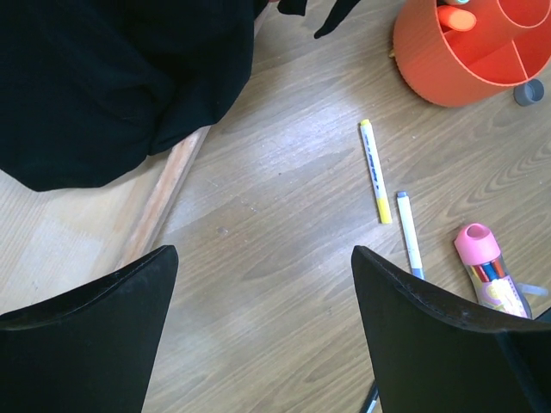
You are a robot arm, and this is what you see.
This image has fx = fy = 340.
The yellow highlighter @ <368, 138> sits 0.281 m from the gripper's fingertips.
